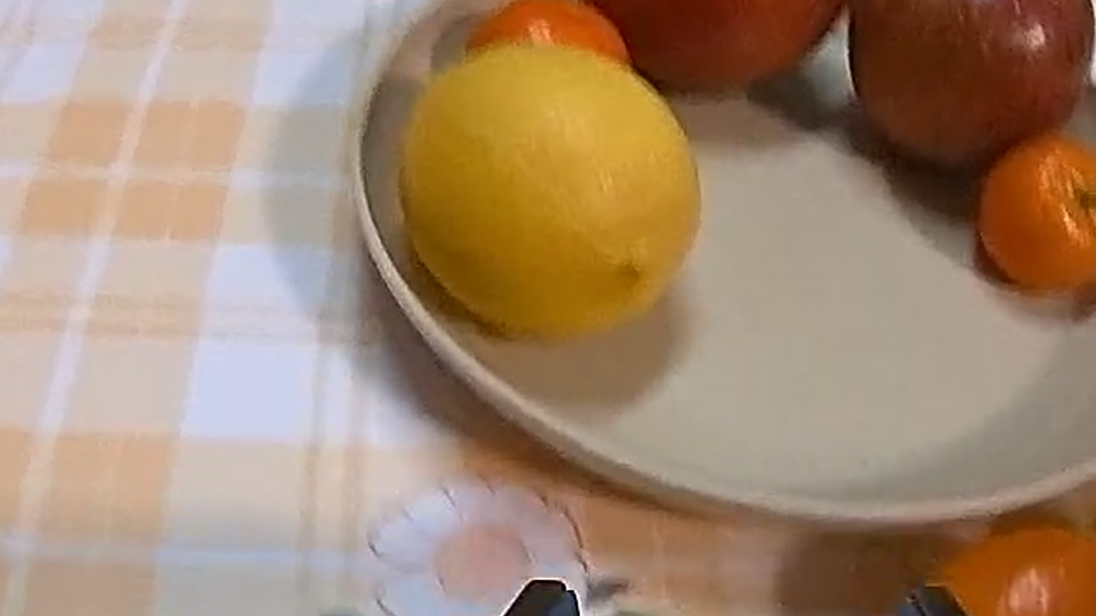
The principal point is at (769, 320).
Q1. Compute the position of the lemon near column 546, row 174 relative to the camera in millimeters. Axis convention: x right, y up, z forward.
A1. -33, 25, 231

